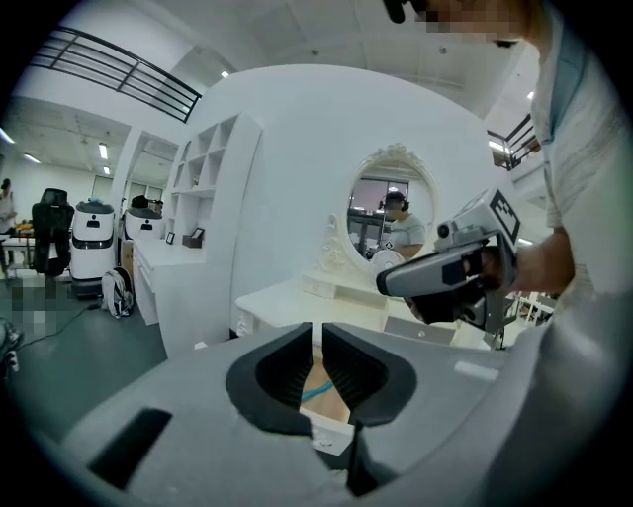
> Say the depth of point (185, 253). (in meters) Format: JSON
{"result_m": 0.947}
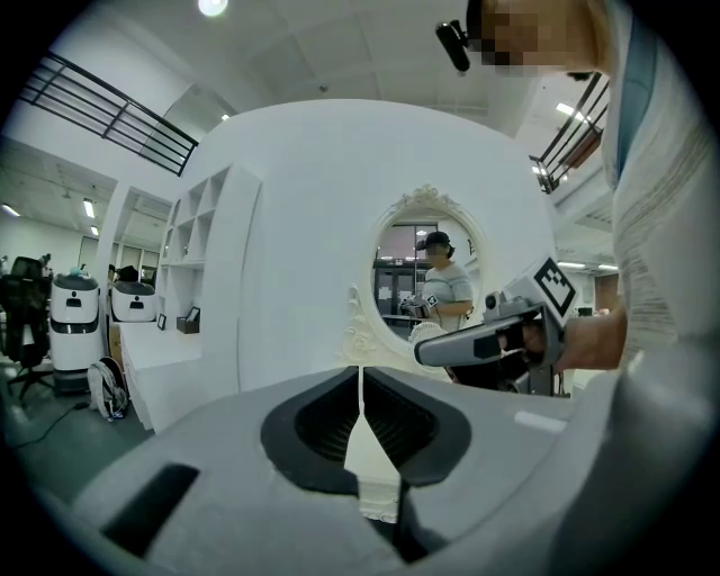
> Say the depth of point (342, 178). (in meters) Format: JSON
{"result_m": 0.801}
